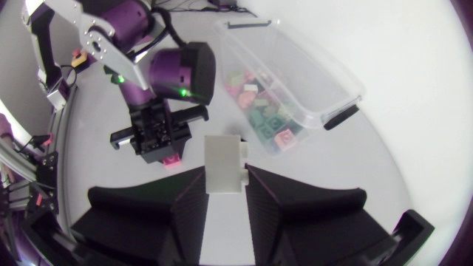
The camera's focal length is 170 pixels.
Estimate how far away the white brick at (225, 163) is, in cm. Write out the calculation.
True size: about 3.6 cm
Opposite edges: (225, 135), (227, 193)
Apparent size = sqrt((227 - 225)^2 + (193 - 135)^2) = 58 px
Distance from the camera = focal length * true size / apparent size = 170 * 3.6 / 58 = 10.6 cm
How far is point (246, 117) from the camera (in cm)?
38.1
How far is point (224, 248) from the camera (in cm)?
22.7
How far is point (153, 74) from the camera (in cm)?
16.0
